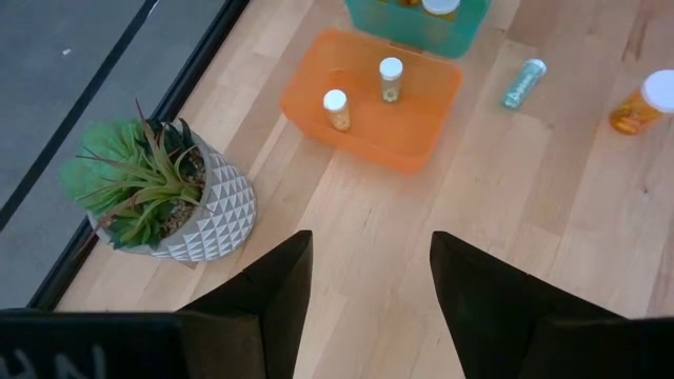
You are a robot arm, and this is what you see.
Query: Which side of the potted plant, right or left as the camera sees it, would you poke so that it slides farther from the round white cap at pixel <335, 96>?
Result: right
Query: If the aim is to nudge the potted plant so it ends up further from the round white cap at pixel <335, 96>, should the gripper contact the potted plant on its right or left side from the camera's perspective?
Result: right
